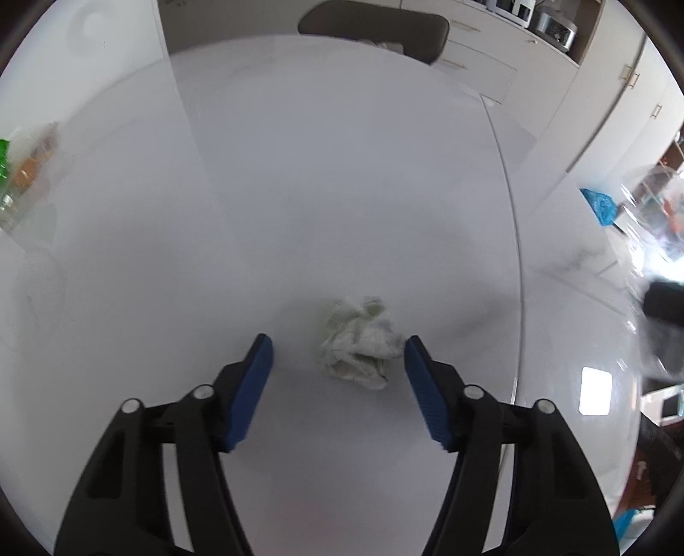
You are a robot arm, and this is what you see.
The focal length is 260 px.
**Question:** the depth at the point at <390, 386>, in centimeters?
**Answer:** About 11.6 cm.

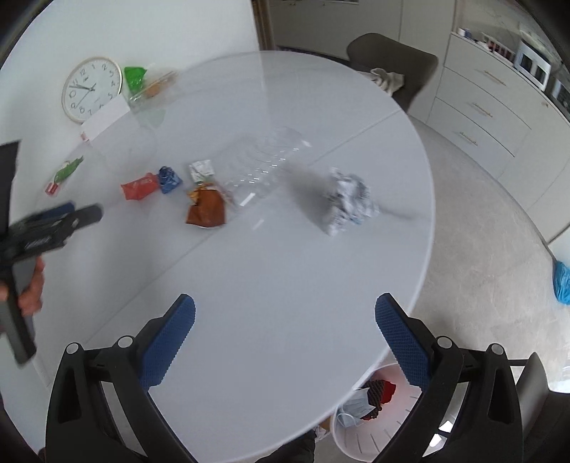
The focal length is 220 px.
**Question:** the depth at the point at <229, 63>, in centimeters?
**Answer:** About 59.8 cm.

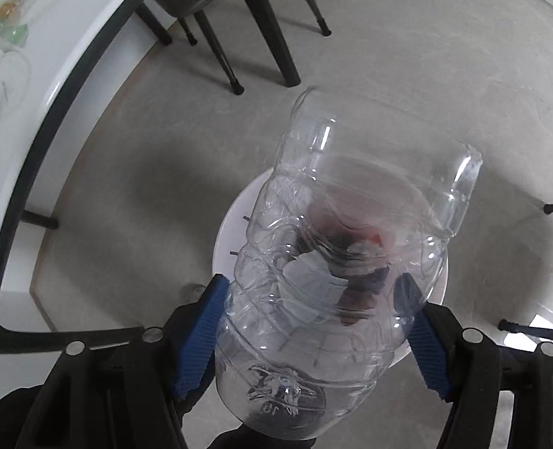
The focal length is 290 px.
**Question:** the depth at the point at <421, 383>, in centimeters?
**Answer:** About 69.3 cm.

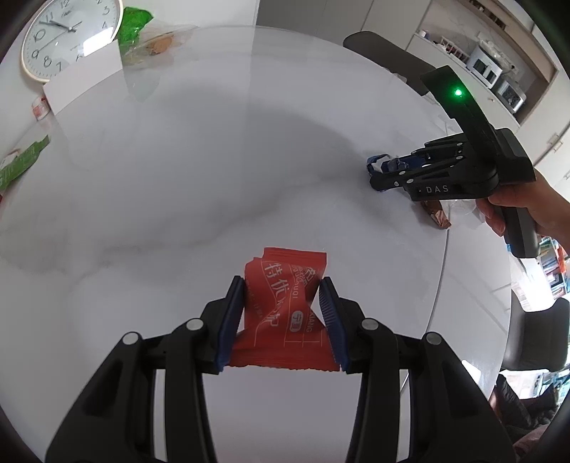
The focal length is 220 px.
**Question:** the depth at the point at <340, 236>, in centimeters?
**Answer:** About 20.0 cm.

